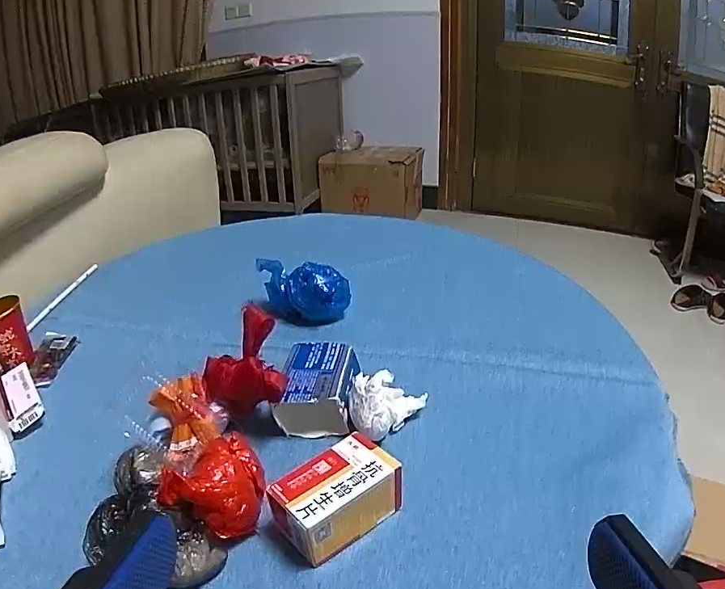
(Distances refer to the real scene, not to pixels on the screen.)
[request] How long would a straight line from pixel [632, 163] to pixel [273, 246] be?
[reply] 236.6 cm
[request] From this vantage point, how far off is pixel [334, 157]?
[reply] 246.6 cm
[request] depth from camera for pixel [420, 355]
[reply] 51.4 cm
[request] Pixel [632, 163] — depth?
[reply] 239.7 cm
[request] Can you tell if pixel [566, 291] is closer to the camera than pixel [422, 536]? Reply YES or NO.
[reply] NO
